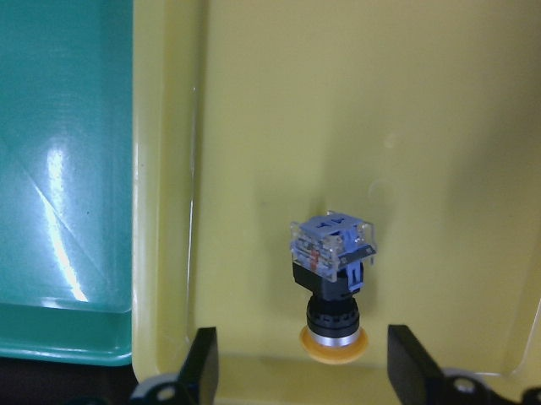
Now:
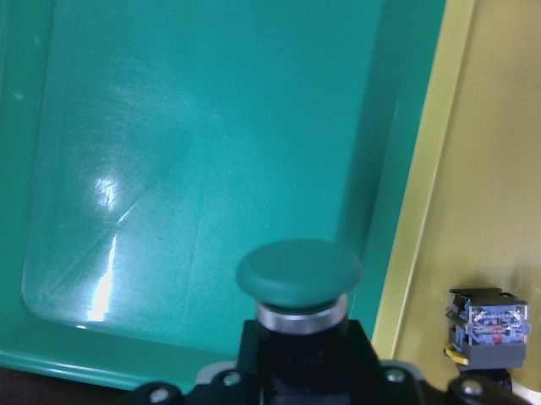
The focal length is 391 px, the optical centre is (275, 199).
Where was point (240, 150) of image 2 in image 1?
out of view
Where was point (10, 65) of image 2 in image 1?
out of view
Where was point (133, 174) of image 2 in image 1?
out of view
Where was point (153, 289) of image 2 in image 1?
out of view
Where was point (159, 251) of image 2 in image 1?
out of view
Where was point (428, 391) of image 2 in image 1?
on the gripper
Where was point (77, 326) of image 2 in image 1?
out of view
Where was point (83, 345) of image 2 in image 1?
out of view
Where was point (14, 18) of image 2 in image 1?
out of view
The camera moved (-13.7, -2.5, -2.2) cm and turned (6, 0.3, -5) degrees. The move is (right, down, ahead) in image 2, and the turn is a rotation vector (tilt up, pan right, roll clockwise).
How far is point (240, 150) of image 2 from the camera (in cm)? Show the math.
Same point in image 1: out of view, so can't triangulate
Depth ≈ 23.8 cm
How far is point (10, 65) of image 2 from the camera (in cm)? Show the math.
Same point in image 1: out of view, so can't triangulate
Depth ≈ 21.5 cm
